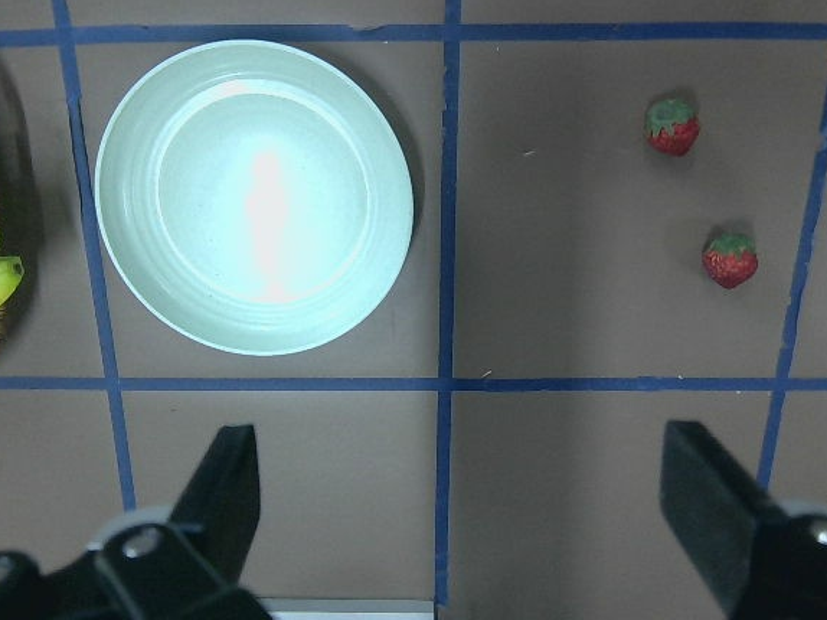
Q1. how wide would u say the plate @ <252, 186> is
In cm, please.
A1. ~19.5 cm

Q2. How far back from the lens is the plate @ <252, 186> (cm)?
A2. ~43.4 cm

